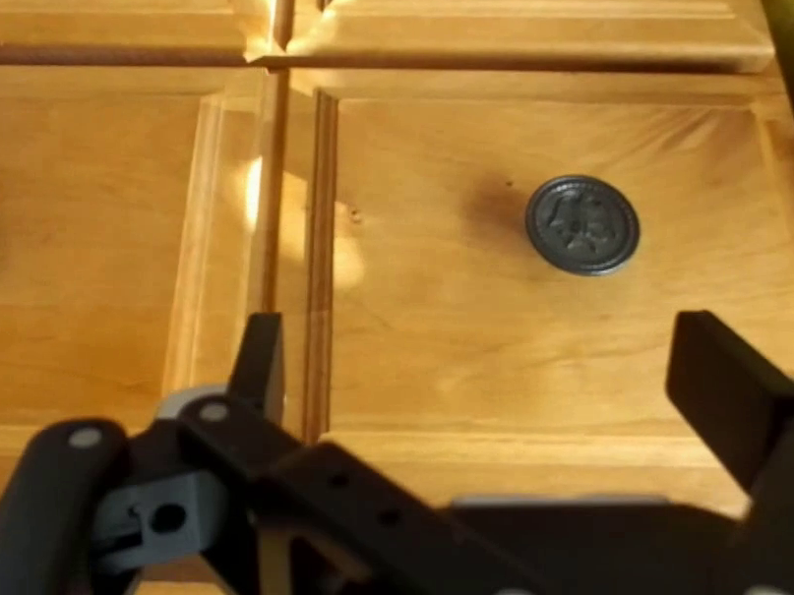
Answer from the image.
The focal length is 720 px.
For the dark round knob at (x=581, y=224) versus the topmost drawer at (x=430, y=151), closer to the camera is the dark round knob.
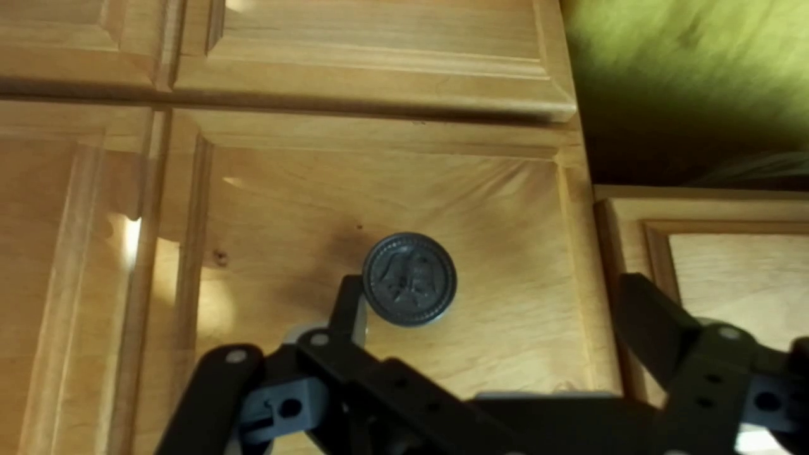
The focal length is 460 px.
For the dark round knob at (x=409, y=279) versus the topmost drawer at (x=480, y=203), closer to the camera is the dark round knob.
